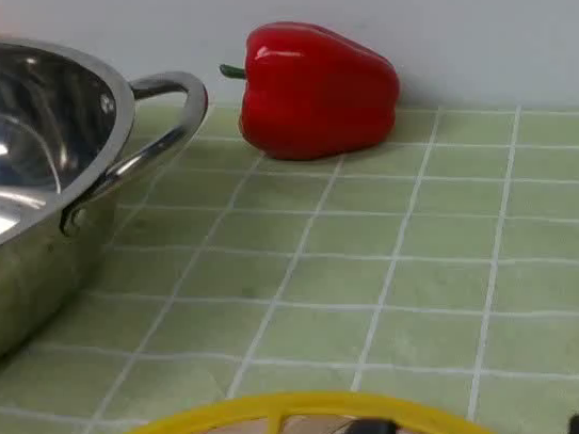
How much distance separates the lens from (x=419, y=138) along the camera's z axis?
22.65 inches

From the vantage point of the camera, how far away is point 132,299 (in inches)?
18.31

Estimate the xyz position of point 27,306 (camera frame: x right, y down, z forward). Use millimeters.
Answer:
(-107, 37, 425)

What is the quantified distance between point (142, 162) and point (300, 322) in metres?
0.098

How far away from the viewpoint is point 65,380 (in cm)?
41.9

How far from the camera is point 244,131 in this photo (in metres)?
0.562

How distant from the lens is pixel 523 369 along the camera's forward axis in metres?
0.377

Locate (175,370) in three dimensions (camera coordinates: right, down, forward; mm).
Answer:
(-46, 64, 413)

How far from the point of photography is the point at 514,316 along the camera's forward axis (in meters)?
0.409

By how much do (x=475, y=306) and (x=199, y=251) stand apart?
0.149m

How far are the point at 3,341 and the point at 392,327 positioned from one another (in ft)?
0.526

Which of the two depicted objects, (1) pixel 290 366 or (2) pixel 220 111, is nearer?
(1) pixel 290 366

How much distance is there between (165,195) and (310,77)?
104 mm

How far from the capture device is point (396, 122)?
1.960 ft

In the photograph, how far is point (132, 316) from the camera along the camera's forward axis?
454 mm

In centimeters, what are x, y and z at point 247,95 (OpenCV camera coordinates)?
(-2.2, -6.8, 55.0)

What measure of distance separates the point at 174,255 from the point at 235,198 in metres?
0.058

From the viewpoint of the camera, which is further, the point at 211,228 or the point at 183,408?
the point at 211,228

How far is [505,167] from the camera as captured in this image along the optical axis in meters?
0.528

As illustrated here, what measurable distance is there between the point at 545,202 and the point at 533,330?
110 mm
